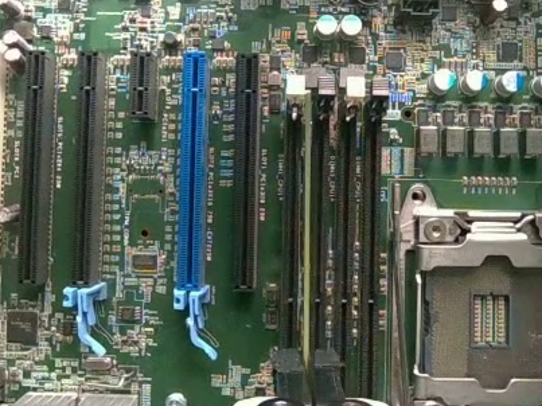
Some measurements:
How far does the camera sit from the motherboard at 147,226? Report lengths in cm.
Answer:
21.2 centimetres
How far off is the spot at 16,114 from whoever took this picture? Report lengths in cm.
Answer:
21.1 centimetres
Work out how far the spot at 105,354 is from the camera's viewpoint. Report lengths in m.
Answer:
0.213 metres
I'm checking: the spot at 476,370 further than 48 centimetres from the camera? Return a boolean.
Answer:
False
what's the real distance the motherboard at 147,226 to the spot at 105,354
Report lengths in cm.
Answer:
5.3 centimetres
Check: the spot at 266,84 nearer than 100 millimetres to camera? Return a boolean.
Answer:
False
